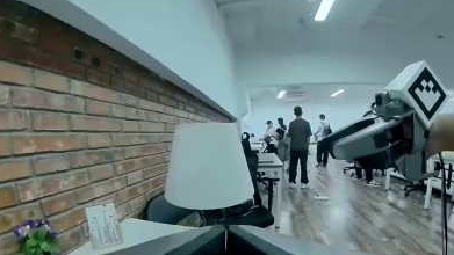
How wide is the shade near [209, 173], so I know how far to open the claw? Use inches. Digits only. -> 6.5
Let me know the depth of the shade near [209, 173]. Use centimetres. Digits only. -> 33.7
